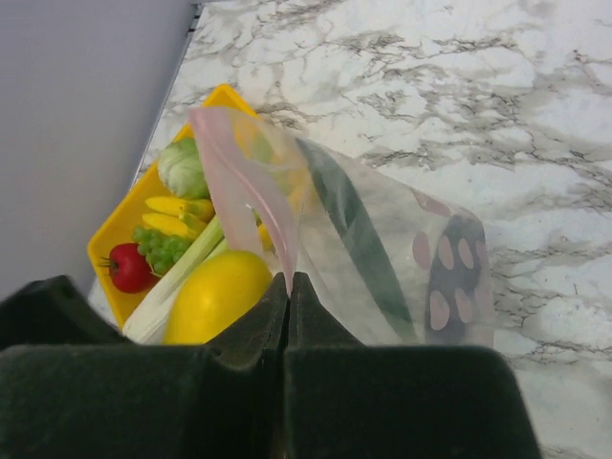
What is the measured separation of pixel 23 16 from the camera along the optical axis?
0.559 metres

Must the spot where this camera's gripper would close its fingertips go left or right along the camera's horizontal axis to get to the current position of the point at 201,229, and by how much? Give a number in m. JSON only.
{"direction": "left", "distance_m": 0.151}

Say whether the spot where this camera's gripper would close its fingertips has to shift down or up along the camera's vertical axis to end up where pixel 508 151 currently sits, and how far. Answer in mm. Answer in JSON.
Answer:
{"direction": "up", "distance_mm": 112}

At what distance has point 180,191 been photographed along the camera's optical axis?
1.790 ft

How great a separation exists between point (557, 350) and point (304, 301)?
0.373 metres

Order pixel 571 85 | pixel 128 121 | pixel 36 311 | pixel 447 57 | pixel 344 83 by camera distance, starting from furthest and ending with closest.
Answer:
pixel 128 121 > pixel 344 83 > pixel 447 57 > pixel 571 85 > pixel 36 311

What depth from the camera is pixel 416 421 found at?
0.098 ft

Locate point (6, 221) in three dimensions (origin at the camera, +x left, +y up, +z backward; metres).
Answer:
(0.494, 0.017, -0.607)

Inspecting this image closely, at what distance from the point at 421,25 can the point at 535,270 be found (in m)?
0.357

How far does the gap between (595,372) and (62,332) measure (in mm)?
434

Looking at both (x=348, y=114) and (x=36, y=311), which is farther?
(x=348, y=114)

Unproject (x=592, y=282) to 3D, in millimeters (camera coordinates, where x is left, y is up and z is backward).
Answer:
(-281, -51, -367)

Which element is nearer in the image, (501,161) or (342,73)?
(501,161)

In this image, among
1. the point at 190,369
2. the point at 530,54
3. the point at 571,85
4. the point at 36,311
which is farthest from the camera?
the point at 530,54

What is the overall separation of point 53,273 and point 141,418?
2.638ft

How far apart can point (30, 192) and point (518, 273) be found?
2.420 feet

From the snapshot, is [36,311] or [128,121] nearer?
[36,311]

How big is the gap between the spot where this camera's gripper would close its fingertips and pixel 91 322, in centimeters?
10.7

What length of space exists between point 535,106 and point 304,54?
345 millimetres

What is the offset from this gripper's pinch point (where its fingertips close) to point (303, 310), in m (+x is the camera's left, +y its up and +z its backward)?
(-0.005, -0.002, 0.048)

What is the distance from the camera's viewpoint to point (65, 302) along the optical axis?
173 millimetres

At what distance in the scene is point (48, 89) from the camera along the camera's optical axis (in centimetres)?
60.7

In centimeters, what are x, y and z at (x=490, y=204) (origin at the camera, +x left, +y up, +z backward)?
(-20.7, 3.1, -42.5)

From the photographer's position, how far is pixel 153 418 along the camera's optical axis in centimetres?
3.0

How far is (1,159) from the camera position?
1.906 ft

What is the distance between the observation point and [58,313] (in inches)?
6.59

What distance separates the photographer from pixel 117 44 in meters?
0.679
